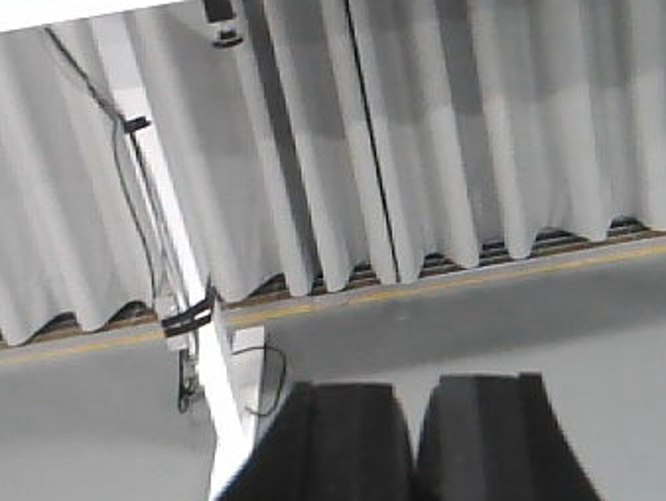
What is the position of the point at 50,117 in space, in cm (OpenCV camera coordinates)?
(-53.4, -25.5, 189.5)

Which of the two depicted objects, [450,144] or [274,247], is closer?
[450,144]

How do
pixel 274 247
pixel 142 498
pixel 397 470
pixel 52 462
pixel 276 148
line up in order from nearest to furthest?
1. pixel 397 470
2. pixel 142 498
3. pixel 52 462
4. pixel 276 148
5. pixel 274 247

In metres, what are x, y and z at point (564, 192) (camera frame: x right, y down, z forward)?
(0.481, -0.120, 1.981)

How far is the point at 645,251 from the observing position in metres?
1.960

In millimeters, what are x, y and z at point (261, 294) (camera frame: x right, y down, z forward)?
(-149, 93, 2072)

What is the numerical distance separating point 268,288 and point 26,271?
0.493 metres

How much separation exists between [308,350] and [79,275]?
48.9 cm

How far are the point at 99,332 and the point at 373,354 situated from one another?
0.594 metres

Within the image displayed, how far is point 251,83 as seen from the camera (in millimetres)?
1823

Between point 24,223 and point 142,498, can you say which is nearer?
point 142,498

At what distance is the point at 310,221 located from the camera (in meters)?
1.976

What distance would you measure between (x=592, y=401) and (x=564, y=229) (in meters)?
0.547

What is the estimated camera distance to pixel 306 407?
11.3 cm

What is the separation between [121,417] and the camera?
1800mm

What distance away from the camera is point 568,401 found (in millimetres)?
1577

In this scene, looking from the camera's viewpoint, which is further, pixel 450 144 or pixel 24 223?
pixel 24 223

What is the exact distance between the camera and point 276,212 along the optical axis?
1.939 m

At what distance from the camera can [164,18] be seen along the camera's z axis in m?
1.789

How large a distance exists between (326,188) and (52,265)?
579mm

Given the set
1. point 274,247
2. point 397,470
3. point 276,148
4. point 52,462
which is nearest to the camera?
point 397,470

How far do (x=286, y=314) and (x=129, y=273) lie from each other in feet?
1.110

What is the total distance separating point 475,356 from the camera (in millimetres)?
1755
